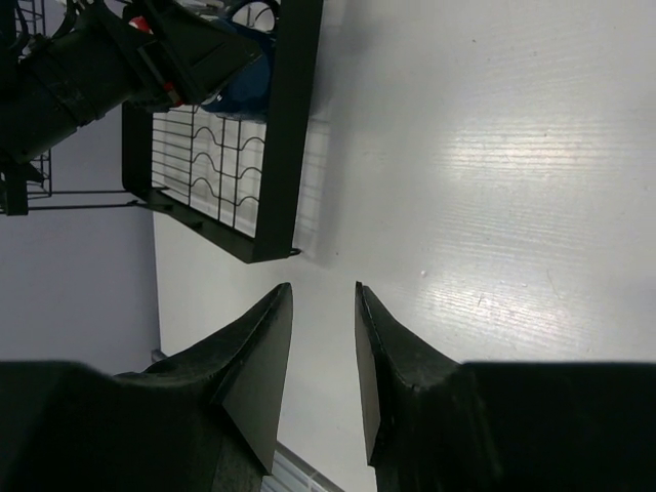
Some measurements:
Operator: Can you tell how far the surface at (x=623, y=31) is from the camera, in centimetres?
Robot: 24.1 centimetres
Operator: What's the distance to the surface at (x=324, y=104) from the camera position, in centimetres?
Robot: 42.3 centimetres
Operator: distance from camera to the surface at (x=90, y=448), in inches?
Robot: 1.5 inches
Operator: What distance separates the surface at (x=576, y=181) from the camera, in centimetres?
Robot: 26.7 centimetres
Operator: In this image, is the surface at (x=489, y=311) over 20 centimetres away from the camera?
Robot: yes
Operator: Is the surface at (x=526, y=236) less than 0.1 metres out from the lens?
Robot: no
